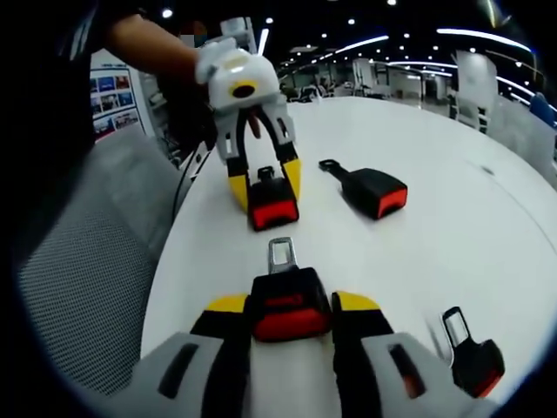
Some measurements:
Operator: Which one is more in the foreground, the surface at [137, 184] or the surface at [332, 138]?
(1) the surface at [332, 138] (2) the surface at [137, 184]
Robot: 2
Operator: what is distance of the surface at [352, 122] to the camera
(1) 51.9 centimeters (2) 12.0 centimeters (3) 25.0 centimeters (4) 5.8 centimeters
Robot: 1
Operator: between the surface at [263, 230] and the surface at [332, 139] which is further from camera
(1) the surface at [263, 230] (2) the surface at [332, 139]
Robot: 2
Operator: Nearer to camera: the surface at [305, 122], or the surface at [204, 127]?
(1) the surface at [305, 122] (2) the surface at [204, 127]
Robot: 1
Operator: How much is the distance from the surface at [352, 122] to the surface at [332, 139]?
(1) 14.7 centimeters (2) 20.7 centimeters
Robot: 2
